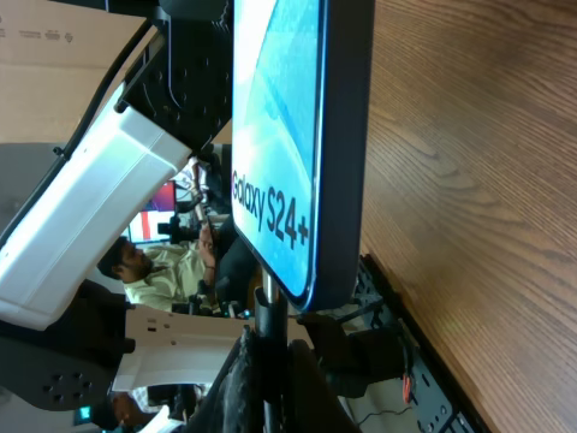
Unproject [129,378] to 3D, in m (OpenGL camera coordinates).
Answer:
(-0.139, -0.141, -0.336)

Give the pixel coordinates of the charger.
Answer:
(262, 319)

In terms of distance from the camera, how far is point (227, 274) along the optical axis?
1.945 metres

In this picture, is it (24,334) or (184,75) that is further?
(24,334)

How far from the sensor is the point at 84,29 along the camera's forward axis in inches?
25.79

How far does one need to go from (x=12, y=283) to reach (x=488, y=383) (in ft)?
1.428

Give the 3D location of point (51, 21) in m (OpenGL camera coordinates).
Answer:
(-0.394, 0.324, -0.634)

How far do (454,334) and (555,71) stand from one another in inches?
11.10

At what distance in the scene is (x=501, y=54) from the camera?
0.362 meters

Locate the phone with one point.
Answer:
(281, 120)

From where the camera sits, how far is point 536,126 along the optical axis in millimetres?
332

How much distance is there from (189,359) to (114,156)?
0.675 ft

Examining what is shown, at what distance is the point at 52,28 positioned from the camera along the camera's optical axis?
2.100ft

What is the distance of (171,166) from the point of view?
0.855 ft

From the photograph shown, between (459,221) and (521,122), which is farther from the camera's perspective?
(459,221)

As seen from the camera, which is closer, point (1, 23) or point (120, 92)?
point (120, 92)

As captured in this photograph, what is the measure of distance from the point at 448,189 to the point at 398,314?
18.7cm

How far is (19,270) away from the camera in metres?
0.267

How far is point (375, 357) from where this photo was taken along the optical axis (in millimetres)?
481
